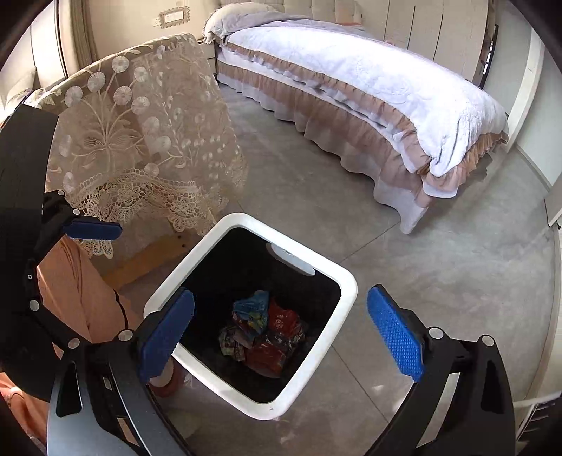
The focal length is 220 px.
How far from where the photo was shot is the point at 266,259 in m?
0.35

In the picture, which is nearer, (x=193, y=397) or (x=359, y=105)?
(x=193, y=397)

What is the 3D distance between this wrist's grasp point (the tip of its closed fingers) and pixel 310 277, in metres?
0.17

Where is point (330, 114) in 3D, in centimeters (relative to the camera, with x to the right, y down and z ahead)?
(17.9, -42.0, 68.7)

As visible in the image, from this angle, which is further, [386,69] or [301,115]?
[301,115]

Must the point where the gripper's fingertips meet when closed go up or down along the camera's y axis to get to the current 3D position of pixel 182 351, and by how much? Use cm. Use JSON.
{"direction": "down", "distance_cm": 9.6}

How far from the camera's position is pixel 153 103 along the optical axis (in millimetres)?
199

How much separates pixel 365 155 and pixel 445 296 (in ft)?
1.74

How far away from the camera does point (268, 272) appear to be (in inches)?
15.05

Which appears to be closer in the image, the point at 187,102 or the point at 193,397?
the point at 187,102

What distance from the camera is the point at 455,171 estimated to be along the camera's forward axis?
35.2cm

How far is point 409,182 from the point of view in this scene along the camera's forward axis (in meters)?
0.52

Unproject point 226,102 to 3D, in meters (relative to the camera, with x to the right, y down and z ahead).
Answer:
(-0.351, -0.830, 1.202)

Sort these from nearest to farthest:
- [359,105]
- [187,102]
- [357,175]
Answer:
1. [187,102]
2. [359,105]
3. [357,175]

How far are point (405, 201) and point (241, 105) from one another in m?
1.09

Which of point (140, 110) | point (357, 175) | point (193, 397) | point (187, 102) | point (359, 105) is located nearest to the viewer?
point (140, 110)

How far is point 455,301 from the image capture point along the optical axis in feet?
1.62

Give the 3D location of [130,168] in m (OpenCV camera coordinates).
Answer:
(-0.209, -0.087, 0.239)

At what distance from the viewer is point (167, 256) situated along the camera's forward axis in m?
0.51

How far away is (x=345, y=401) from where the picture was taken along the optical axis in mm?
375

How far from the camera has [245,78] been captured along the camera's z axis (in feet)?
3.63

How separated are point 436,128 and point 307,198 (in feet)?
1.51

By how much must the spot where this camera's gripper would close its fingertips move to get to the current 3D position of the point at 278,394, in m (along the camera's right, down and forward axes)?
(-0.003, 0.133, 0.047)

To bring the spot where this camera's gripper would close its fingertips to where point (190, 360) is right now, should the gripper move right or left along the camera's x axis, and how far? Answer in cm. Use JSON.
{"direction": "left", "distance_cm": 9.8}

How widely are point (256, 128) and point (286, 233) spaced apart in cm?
63.3

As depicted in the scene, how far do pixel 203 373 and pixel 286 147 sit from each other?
0.87m

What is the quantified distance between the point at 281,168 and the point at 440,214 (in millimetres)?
662
